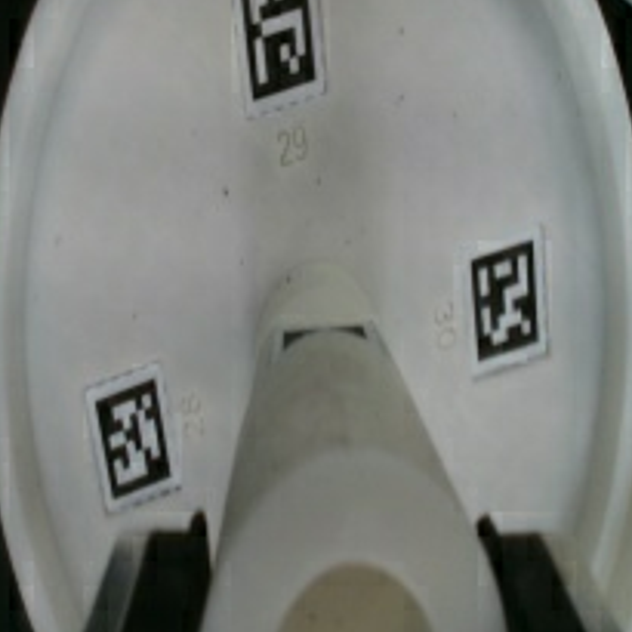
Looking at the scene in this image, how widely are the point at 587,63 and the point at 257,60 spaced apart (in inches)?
3.83

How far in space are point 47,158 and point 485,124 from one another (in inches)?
5.33

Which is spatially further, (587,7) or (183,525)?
(183,525)

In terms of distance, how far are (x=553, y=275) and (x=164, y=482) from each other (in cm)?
13.3

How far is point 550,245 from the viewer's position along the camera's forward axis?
0.518 feet

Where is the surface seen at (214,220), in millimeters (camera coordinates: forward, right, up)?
(154, -32, 17)

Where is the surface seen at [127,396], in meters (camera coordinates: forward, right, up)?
(0.160, -0.062, -0.015)

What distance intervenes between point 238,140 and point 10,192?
69mm

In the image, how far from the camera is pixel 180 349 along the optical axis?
159 mm

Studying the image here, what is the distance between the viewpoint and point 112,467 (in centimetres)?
16.2

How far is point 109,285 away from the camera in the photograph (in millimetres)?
155

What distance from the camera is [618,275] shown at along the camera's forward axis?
0.499 feet

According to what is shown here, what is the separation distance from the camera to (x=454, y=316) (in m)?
0.160

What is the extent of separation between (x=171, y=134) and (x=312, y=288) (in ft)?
0.169

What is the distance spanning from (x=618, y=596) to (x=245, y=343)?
0.422 ft

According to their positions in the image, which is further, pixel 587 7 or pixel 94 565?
pixel 94 565

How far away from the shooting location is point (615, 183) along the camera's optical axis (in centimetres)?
14.8

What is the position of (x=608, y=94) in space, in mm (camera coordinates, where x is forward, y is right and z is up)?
(144, 86, 37)

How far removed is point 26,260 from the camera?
151 mm

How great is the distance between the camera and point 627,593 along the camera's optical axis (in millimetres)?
157

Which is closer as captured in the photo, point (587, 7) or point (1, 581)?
point (587, 7)
